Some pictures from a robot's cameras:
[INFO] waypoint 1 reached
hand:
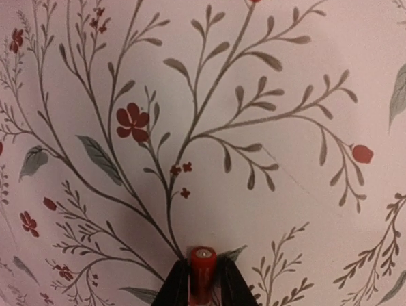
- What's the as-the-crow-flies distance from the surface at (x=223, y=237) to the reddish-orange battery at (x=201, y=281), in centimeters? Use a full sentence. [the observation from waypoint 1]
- The direct distance between the surface at (x=223, y=237) and the reddish-orange battery at (x=201, y=281) works out to 2.3 centimeters.
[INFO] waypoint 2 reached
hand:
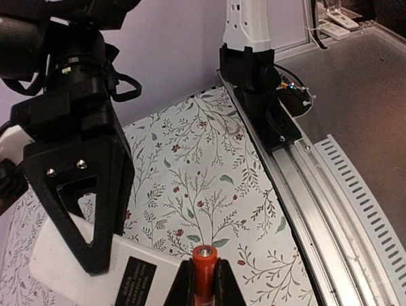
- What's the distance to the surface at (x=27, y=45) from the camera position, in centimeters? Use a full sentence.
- Measured from the camera, the surface at (x=27, y=45) is 13.2 centimeters away.
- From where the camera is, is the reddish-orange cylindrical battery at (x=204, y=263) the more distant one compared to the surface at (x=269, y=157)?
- no
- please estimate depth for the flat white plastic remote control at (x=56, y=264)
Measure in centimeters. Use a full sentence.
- The camera sees the flat white plastic remote control at (x=56, y=264) at a depth of 11.3 centimeters.
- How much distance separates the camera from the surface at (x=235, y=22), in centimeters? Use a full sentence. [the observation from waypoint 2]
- The z-distance from the camera to the surface at (x=235, y=22) is 30.6 centimeters.
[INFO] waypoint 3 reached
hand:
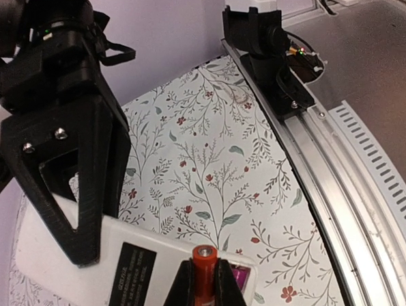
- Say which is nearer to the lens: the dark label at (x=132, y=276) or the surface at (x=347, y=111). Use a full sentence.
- Between the dark label at (x=132, y=276) and the surface at (x=347, y=111), the lens is nearest to the dark label at (x=132, y=276).
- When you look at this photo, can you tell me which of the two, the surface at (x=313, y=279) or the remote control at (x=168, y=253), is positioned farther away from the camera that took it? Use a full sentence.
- For the surface at (x=313, y=279) versus the remote control at (x=168, y=253), the deeper object is the surface at (x=313, y=279).
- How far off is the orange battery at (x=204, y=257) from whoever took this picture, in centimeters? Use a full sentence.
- From where the picture was taken, the orange battery at (x=204, y=257) is about 8.8 centimeters away.
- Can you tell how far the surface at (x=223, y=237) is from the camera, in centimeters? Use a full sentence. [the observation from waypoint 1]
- In camera coordinates, the surface at (x=223, y=237) has a depth of 9.1 centimeters.
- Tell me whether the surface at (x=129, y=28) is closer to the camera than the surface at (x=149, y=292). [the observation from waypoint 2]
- no
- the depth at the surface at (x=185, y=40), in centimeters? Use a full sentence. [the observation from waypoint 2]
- Seen from the camera, the surface at (x=185, y=40) lies at a depth of 51.5 centimeters.
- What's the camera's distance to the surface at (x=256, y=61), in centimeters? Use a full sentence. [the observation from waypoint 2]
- The surface at (x=256, y=61) appears at a camera distance of 31.6 centimeters.
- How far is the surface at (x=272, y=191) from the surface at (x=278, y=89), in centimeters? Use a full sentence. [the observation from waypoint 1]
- distance from the surface at (x=272, y=191) to the surface at (x=278, y=89) is roughly 3.8 centimeters
